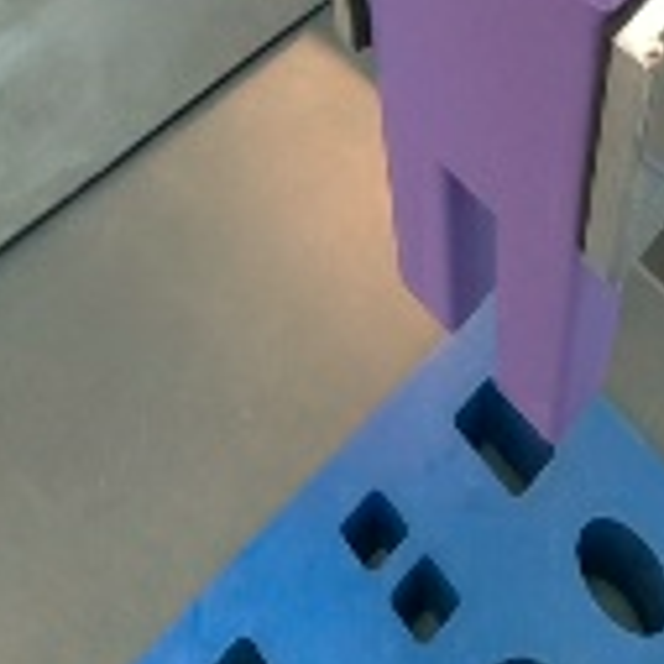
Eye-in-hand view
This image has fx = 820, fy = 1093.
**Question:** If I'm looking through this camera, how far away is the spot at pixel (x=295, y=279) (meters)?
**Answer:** 0.482 meters.

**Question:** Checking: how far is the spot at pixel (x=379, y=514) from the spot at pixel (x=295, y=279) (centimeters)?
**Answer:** 14.2 centimeters.

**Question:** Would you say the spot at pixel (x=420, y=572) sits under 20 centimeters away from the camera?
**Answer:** No.

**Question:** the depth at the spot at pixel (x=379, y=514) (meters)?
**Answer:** 0.377 meters.

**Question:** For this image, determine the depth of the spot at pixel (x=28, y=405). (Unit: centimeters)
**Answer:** 46.3 centimeters.

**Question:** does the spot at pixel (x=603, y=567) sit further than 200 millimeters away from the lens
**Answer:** Yes.

